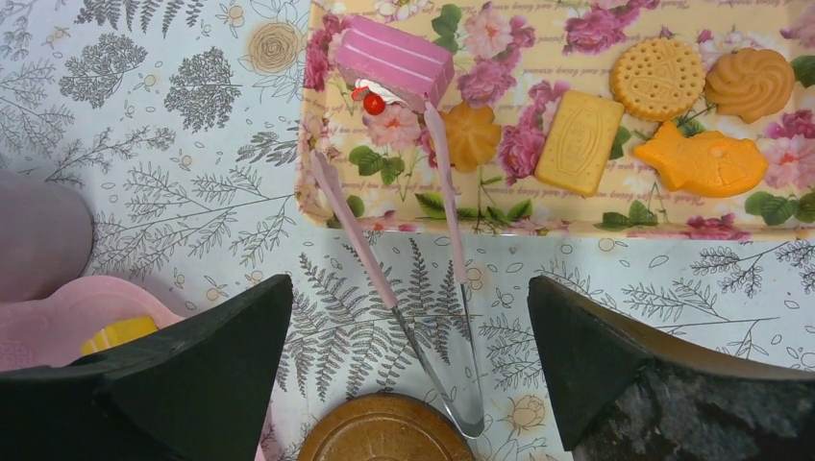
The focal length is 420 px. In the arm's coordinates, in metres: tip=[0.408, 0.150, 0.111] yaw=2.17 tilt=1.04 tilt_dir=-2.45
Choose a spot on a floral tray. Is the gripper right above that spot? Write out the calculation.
Floral tray: pixel (535, 48)
Going straight down, the gripper lands at: (440, 292)
Gap right in the image ≈ 0.063 m
Gap up in the image ≈ 0.147 m
Image right, in the arm's axes = (cos(yaw), sin(yaw)) = (cos(2.17), sin(2.17)) = (-0.564, 0.826)
Image up, in the arm's axes = (-sin(yaw), cos(yaw)) = (-0.826, -0.564)
Move = gap right × image right + gap up × image up = 0.063 × (-0.564, 0.826) + 0.147 × (-0.826, -0.564) = (-0.157, -0.031) m
New position = tip + move = (0.408, 0.150) + (-0.157, -0.031) = (0.251, 0.119) m
Length of the move = √((-0.157)² + (-0.031)²) = 0.160 m
Lined up (within 0.02 m)? 0.160 ≥ 0.02, so no
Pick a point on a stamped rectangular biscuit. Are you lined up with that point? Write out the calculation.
Stamped rectangular biscuit: pixel (570, 168)
Going straight down, the gripper lands at: (440, 292)
Gap right in the image ≈ 0.076 m
Gap up in the image ≈ 0.068 m
Image right, in the arm's axes = (cos(yaw), sin(yaw)) = (cos(2.17), sin(2.17)) = (-0.564, 0.826)
Image up, in the arm's axes = (-sin(yaw), cos(yaw)) = (-0.826, -0.564)
Move = gap right × image right + gap up × image up = 0.076 × (-0.564, 0.826) + 0.068 × (-0.826, -0.564) = (-0.099, 0.024) m
New position = tip + move = (0.408, 0.150) + (-0.099, 0.024) = (0.309, 0.174) m
Length of the move = √((-0.099)² + 0.024²) = 0.102 m
Lined up (within 0.02 m)? 0.102 ≥ 0.02, so no
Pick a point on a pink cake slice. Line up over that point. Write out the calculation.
Pink cake slice: pixel (385, 57)
Going straight down, the gripper lands at: (440, 292)
Gap right in the image ≈ -0.025 m
Gap up in the image ≈ 0.134 m
Image right, in the arm's axes = (cos(yaw), sin(yaw)) = (cos(2.17), sin(2.17)) = (-0.564, 0.826)
Image up, in the arm's axes = (-sin(yaw), cos(yaw)) = (-0.826, -0.564)
Move = gap right × image right + gap up × image up = -0.025 × (-0.564, 0.826) + 0.134 × (-0.826, -0.564) = (-0.097, -0.096) m
New position = tip + move = (0.408, 0.150) + (-0.097, -0.096) = (0.311, 0.054) m
Length of the move = √((-0.097)² + (-0.096)²) = 0.136 m
Already lined up (within 0.02 m)? 0.136 ≥ 0.02, so no
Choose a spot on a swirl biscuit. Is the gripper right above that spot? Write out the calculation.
Swirl biscuit: pixel (751, 77)
Going straight down, the gripper lands at: (440, 292)
Gap right in the image ≈ 0.173 m
Gap up in the image ≈ 0.112 m
Image right, in the arm's axes = (cos(yaw), sin(yaw)) = (cos(2.17), sin(2.17)) = (-0.564, 0.826)
Image up, in the arm's axes = (-sin(yaw), cos(yaw)) = (-0.826, -0.564)
Move = gap right × image right + gap up × image up = 0.173 × (-0.564, 0.826) + 0.112 × (-0.826, -0.564) = (-0.190, 0.080) m
New position = tip + move = (0.408, 0.150) + (-0.190, 0.080) = (0.218, 0.230) m
Length of the move = √((-0.190)² + 0.080²) = 0.206 m
Lined up (within 0.02 m)? 0.206 ≥ 0.02, so no
